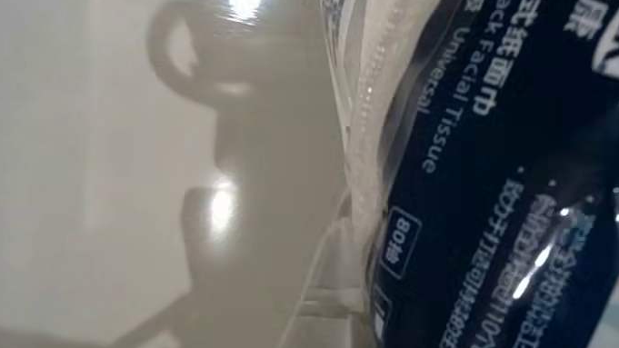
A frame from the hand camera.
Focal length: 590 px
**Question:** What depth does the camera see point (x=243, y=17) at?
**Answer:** Its depth is about 0.188 metres.

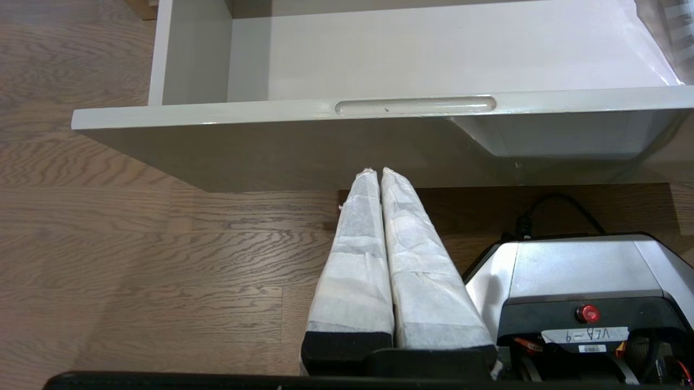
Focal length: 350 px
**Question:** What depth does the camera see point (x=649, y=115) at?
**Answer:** Its depth is about 0.274 metres.

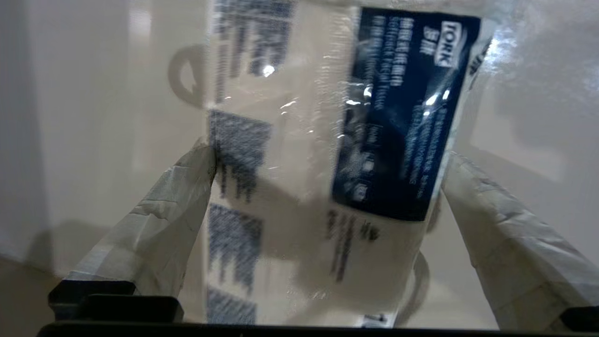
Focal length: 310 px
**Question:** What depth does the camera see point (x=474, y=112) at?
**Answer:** Its depth is about 0.157 metres.

